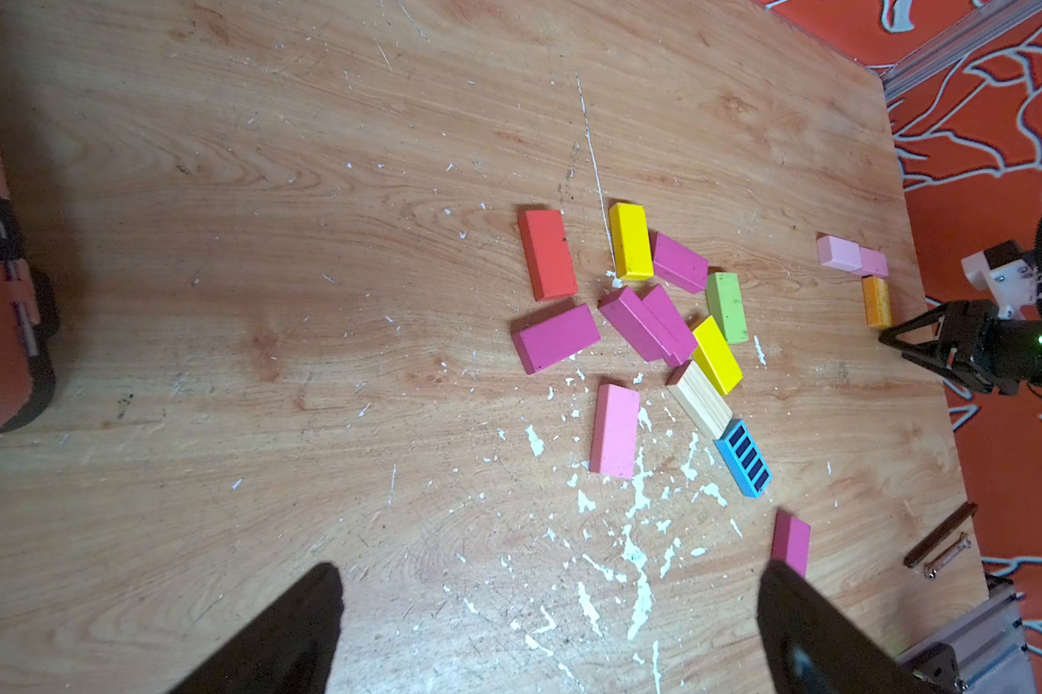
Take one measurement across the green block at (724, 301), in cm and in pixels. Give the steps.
Real span ≈ 6.1 cm
Edges: (719, 272), (732, 343)
Span in the image = √((732 - 719)² + (343 - 272)²) = 72 px
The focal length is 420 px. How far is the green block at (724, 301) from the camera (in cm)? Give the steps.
Distance from the camera = focal length × real span / span in the image = 420 × 6.1 / 72 = 35.6 cm
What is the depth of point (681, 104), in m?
0.414
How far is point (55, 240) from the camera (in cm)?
19.2
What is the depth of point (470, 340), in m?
0.275
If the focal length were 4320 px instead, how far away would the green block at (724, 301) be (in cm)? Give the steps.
Distance from the camera = focal length × real span / span in the image = 4320 × 6.1 / 72 = 366.0 cm
